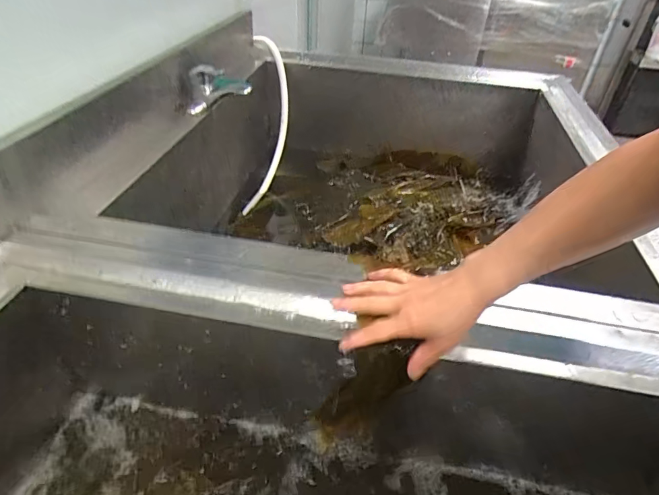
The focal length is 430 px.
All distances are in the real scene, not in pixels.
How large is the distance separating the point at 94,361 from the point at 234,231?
1.619 feet

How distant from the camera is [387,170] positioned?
1.31m

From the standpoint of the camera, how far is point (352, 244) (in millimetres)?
1047

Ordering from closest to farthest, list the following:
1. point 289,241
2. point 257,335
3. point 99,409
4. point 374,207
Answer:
point 257,335 < point 99,409 < point 289,241 < point 374,207

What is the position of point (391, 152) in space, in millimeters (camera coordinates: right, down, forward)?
(191, -292, 1325)

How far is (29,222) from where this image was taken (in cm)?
57.6

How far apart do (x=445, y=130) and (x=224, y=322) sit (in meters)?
1.03

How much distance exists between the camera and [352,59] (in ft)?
3.98

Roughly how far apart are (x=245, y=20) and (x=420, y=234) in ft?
2.48

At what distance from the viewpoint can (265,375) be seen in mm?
548

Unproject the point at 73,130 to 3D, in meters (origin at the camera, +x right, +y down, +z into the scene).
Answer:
(-0.416, -0.190, 0.701)

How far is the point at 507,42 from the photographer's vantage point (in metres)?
2.29

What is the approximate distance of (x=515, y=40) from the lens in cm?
231.4

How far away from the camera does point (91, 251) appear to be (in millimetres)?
541

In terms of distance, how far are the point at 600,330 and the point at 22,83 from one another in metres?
1.72

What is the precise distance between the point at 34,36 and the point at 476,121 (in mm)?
1294

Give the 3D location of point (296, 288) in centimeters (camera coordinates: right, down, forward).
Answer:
(-3.9, 4.9, 51.5)

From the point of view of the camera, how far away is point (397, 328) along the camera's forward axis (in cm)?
44.6

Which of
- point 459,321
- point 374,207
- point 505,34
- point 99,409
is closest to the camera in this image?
point 459,321

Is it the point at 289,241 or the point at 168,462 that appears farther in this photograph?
the point at 289,241

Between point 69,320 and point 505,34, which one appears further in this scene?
point 505,34

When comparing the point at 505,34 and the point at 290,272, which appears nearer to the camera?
the point at 290,272

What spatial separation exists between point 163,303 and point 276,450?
275mm
